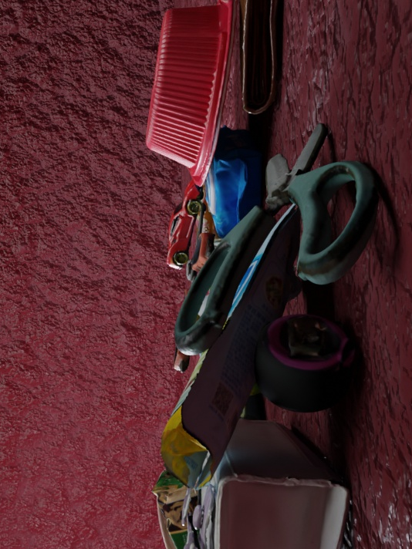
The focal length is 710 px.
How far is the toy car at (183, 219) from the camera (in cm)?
78.1
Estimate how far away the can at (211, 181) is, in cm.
89.1
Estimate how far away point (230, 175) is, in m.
0.734
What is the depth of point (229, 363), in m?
0.445
